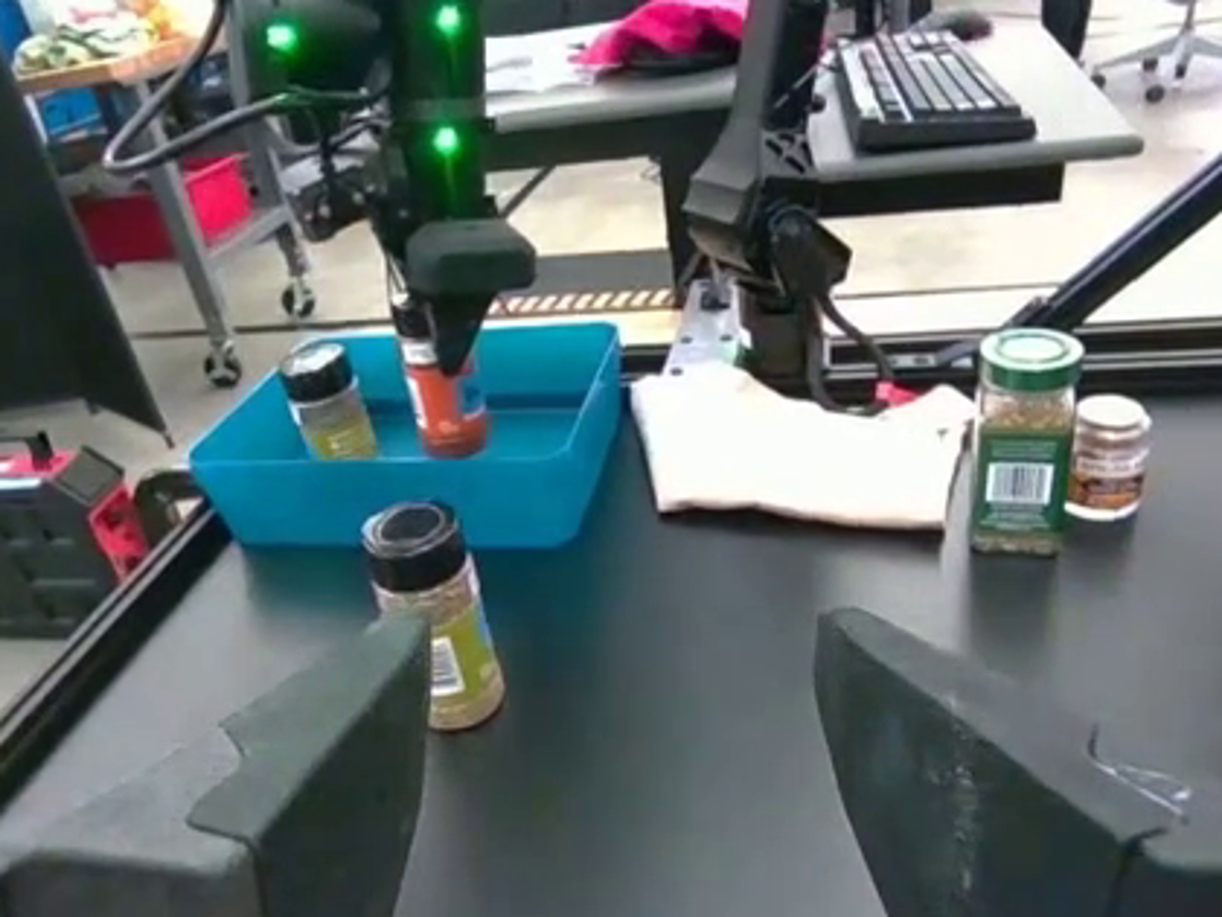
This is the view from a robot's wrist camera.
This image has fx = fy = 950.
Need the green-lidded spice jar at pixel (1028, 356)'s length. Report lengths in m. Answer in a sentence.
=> The physical length of the green-lidded spice jar at pixel (1028, 356) comes to roughly 0.112 metres.
